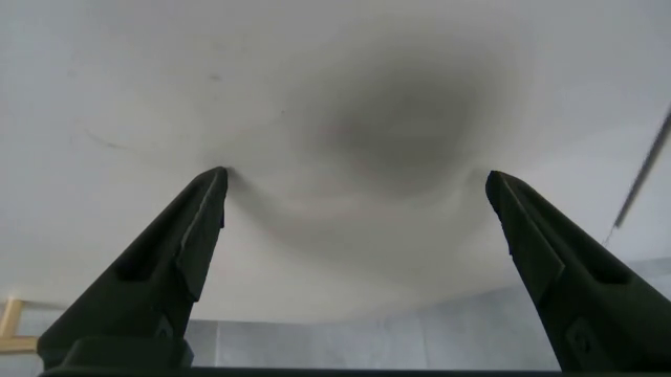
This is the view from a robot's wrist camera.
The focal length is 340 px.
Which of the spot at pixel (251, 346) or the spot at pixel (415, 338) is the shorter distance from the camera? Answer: The spot at pixel (415, 338).
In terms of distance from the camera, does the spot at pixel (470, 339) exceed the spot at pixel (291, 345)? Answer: Nope.
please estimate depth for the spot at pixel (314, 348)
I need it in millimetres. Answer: The depth is 770 millimetres.
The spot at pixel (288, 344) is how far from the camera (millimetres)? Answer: It's about 810 millimetres away.
